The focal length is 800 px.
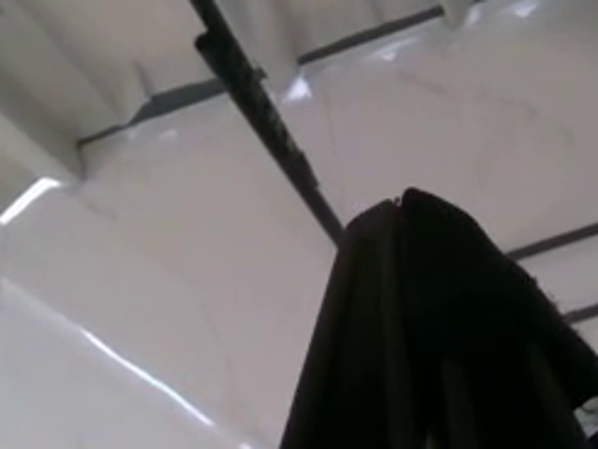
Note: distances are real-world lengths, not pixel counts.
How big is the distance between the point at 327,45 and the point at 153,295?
2.113 feet

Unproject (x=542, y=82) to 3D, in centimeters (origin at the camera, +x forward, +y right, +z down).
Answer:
(150.3, 46.7, -27.0)

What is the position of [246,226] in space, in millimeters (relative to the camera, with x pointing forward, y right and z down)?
(1583, -103, 9)

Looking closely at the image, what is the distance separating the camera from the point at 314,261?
4.848 ft

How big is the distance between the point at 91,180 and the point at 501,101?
2.993 ft

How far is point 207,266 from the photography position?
1.57 m

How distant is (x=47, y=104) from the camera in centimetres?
175.2

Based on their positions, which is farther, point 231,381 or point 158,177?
point 158,177

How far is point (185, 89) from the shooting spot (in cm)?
178.8

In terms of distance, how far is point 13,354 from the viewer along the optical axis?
5.353 feet

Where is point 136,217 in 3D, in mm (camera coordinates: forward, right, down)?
(1705, -345, -12)

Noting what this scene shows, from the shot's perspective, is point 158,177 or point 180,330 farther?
point 158,177

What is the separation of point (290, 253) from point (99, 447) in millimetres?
500

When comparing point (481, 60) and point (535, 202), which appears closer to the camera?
point (535, 202)

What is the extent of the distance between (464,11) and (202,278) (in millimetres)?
766

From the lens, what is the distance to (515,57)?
1.55m

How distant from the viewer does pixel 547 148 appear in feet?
4.67

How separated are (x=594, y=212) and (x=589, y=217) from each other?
12mm

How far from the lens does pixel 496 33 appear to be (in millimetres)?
1600

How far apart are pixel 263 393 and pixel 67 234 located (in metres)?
0.64

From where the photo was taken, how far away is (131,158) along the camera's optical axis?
179.6 centimetres
